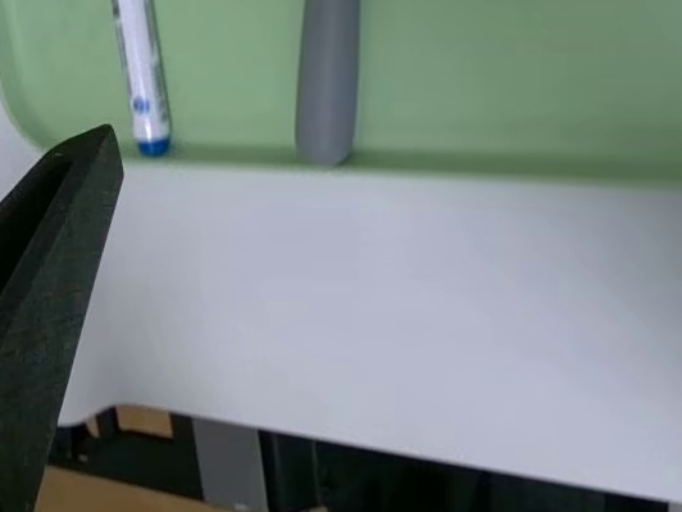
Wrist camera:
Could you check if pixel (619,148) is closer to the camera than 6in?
no
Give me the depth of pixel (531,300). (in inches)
roughly 13.1in
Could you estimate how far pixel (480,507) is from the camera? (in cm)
roughly 49.9cm
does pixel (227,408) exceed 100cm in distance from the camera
no
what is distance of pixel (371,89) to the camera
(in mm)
roughly 323mm
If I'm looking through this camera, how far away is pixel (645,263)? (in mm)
roughly 307mm
